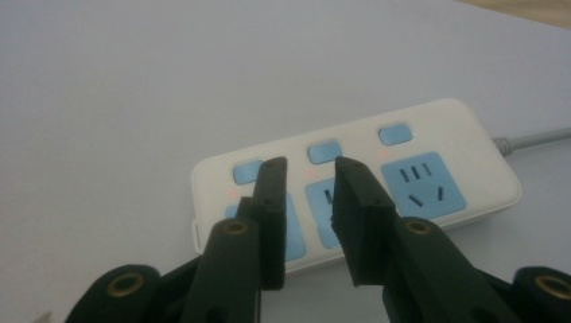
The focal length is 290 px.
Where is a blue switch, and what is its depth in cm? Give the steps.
Location: (323, 151)
Edges: (308, 156), (340, 148)
Size in the image = sqrt((340 - 308)^2 + (156 - 148)^2) = 33 px
Actual size ≈ 1.8 cm
Depth = focal length * actual size / size in the image = 290 * 1.8 / 33 = 15.8 cm
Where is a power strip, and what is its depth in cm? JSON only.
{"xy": [423, 144], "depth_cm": 16.2}
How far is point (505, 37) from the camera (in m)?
0.24
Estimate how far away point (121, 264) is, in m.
0.17
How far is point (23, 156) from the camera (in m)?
0.20
